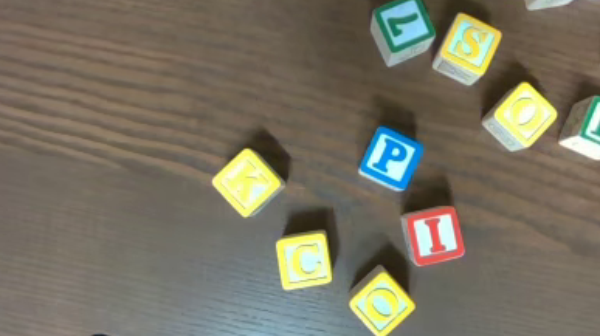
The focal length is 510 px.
Query: The blue block at (394, 154): how wide, in m?
Result: About 0.030 meters.
Query: How wide does the hand have to open to take the yellow block at (301, 250), in m?
Result: About 0.029 meters.
